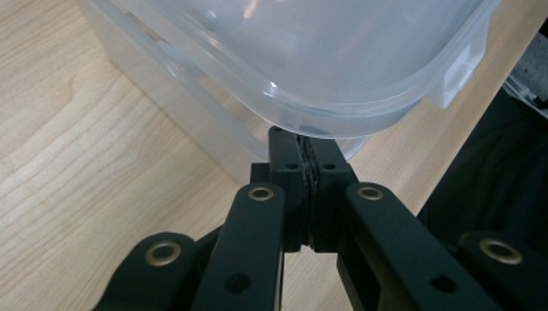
Depth reading at the point at x=529, y=167?
a. 28.3 cm b. 9.6 cm c. 13.7 cm d. 19.7 cm
a. 28.3 cm
How far is the point at x=540, y=134 from where the picture was taken?
a. 32.9 cm b. 54.7 cm
a. 32.9 cm
The point at x=371, y=158 is how far from the camera?
a. 24.6 cm b. 50.3 cm
a. 24.6 cm
Estimate depth: the point at x=224, y=178.
a. 77.4 cm b. 40.9 cm c. 21.6 cm d. 146.5 cm
c. 21.6 cm
